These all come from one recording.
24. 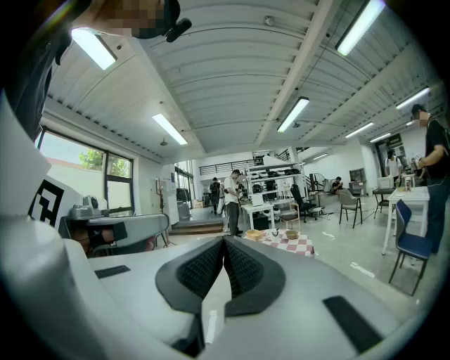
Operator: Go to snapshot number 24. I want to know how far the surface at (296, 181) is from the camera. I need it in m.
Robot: Depth: 3.68m.
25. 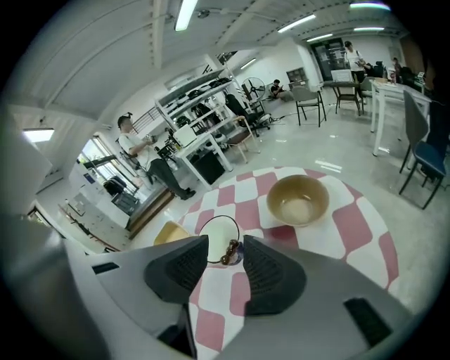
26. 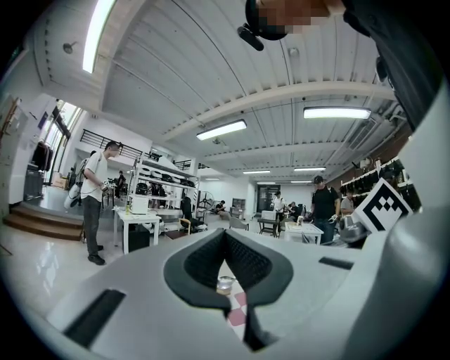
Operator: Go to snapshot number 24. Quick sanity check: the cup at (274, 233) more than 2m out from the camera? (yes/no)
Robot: no
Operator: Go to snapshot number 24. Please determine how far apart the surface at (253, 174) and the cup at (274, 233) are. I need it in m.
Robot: Close to 2.71m.
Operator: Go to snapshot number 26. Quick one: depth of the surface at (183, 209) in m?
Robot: I'd estimate 2.69m.
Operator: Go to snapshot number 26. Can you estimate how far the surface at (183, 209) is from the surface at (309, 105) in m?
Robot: Best guess: 3.69m.
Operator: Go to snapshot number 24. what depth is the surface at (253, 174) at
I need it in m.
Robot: Approximately 3.38m.
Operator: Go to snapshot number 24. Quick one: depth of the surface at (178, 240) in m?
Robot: That's 2.66m.
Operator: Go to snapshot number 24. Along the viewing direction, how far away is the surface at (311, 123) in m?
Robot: It's roughly 2.66m from the lens.
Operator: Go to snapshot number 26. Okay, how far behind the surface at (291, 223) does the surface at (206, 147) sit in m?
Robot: Roughly 1.88m.
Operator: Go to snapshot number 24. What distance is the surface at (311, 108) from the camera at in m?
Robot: 1.94m from the camera.
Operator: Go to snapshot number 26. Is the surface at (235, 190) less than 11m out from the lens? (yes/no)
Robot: yes
